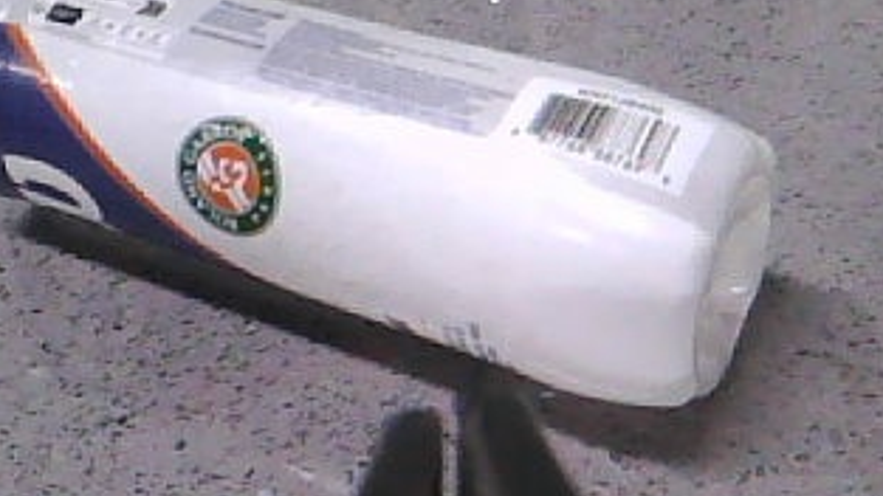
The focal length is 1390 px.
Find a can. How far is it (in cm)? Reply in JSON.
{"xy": [540, 215], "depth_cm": 30.2}
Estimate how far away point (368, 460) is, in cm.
32.3
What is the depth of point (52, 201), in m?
0.369
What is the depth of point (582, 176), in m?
0.301
